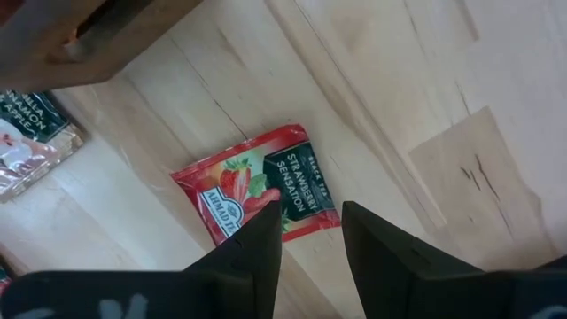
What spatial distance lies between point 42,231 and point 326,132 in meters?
0.19

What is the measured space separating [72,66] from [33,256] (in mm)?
153

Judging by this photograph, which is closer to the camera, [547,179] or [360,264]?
[360,264]

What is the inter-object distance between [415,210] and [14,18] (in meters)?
0.18

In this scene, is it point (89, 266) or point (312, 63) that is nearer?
point (312, 63)

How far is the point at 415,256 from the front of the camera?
64 millimetres

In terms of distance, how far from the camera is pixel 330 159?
0.15m

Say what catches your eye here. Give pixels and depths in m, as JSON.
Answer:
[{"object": "red strawberry sachet", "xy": [257, 184], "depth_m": 0.156}]

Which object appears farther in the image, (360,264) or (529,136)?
(529,136)

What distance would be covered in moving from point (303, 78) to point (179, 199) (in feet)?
0.32

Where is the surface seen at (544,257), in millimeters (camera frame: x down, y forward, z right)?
(56, 167, 152)

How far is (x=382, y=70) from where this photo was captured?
138 mm

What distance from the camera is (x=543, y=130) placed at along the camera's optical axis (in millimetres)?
143

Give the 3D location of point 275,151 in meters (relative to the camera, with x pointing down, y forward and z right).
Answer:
(-0.006, 0.150, -0.005)

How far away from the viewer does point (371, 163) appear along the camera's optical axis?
15.4 cm

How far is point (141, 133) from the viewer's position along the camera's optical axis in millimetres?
154

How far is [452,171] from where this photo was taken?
0.15 m

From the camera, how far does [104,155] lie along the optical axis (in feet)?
0.52
